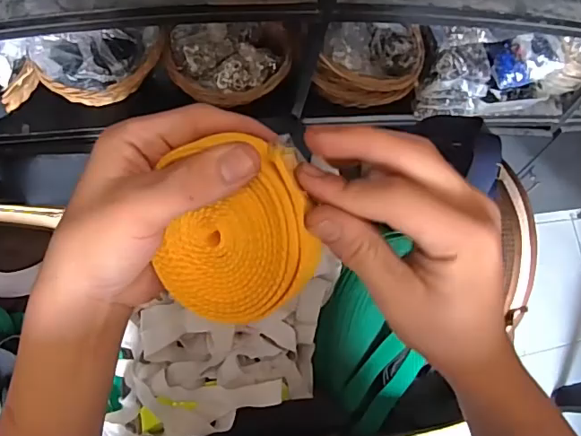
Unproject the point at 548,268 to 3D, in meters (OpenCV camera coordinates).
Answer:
(0.853, 0.170, 1.669)

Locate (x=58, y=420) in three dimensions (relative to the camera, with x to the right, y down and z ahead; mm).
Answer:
(-126, 115, 272)

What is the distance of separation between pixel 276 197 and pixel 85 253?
8.6 centimetres

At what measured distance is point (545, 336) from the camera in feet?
5.16

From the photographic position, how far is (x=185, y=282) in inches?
10.01

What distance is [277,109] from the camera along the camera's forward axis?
89.2cm

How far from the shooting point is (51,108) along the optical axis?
0.81m

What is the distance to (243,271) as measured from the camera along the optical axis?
9.37 inches

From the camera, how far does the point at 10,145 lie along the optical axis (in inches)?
31.67

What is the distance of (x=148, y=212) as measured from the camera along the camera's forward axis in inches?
8.71

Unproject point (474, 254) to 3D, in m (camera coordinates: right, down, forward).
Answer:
(0.077, 0.016, 0.222)

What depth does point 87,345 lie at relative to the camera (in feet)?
0.86

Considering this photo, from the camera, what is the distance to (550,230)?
1.68 meters
